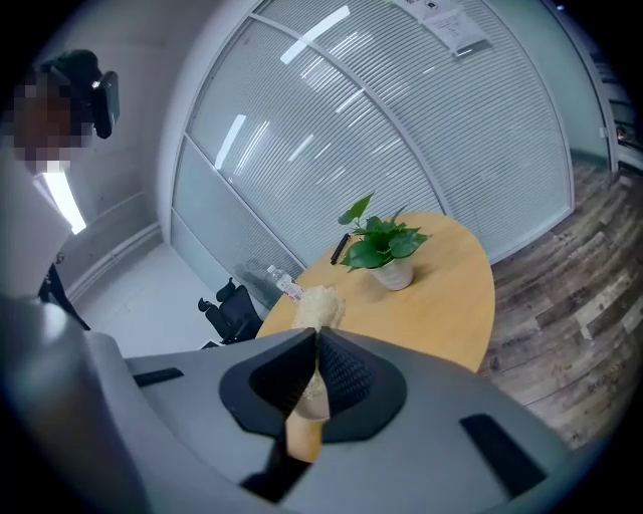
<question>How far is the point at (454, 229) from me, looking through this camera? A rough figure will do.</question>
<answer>That's 13 inches.</answer>
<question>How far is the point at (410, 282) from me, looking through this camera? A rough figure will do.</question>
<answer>That's 13 inches.</answer>
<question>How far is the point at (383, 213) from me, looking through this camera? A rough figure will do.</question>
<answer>That's 33 inches.</answer>
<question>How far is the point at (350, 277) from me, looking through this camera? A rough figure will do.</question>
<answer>That's 22 inches.</answer>
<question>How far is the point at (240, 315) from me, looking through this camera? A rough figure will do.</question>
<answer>That's 57 inches.</answer>
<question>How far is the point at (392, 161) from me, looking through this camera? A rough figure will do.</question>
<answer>That's 26 inches.</answer>
